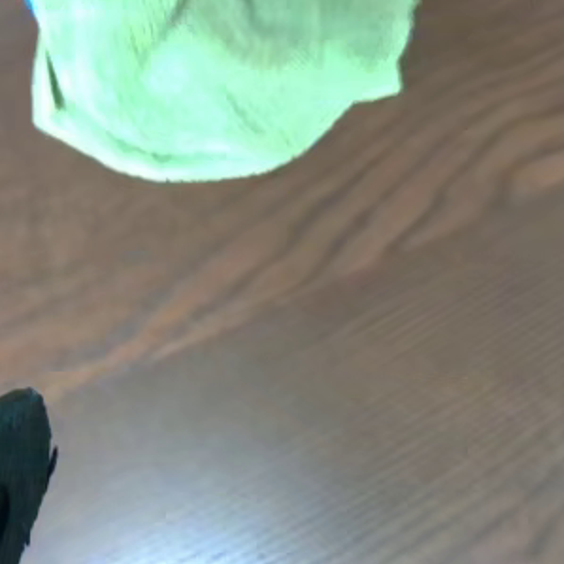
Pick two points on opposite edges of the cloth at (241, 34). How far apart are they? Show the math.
Physical size ≈ 18.5 cm
Endpoints: (40, 34), (408, 34)
Apparent size = 408 - 40 = 368 px
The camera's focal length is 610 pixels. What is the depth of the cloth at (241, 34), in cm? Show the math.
Distance from the camera = focal length × physical size / apparent size = 610 × 18.5 / 368 = 30.7 cm
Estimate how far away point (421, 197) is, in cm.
34.7
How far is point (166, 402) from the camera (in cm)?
32.8
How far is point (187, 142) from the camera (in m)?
0.30
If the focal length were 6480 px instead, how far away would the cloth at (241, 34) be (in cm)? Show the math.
Distance from the camera = focal length × physical size / apparent size = 6480 × 18.5 / 368 = 325.8 cm
